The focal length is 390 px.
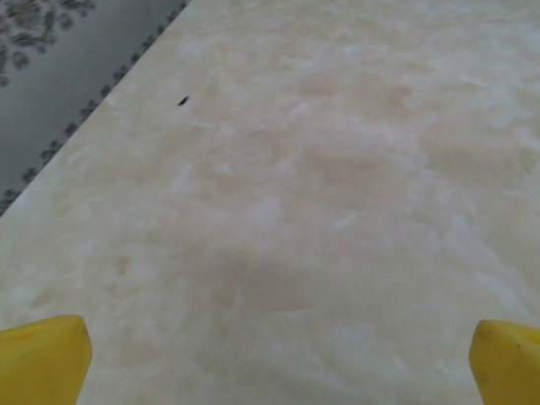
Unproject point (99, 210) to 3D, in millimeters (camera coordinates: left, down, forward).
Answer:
(117, 6, 265)

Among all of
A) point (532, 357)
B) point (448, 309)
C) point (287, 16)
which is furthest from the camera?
point (287, 16)

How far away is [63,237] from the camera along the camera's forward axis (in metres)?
0.256

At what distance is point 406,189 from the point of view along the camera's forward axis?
24.1cm

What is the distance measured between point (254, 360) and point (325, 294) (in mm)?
50

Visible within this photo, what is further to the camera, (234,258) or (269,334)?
(234,258)

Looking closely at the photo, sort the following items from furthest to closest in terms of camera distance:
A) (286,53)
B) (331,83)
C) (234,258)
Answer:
(286,53) → (331,83) → (234,258)

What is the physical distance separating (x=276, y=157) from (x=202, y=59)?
0.151 metres

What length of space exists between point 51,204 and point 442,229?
0.858ft

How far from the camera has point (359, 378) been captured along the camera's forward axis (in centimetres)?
18.1

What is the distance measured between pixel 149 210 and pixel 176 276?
5.6 centimetres

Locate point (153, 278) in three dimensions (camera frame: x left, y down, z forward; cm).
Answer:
(6.9, 4.5, 22.8)

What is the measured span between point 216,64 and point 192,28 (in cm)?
7.6

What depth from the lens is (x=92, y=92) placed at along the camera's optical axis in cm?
39.1

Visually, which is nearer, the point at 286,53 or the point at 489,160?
the point at 489,160

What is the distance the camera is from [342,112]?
0.291 metres

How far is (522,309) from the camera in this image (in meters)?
0.189

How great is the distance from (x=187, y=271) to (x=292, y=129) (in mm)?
130

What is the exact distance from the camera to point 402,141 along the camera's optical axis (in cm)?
26.5

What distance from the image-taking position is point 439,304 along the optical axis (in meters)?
0.196

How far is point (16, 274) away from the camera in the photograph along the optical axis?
24.4 cm

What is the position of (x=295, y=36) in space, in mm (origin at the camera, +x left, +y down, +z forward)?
(-25, -157, 362)
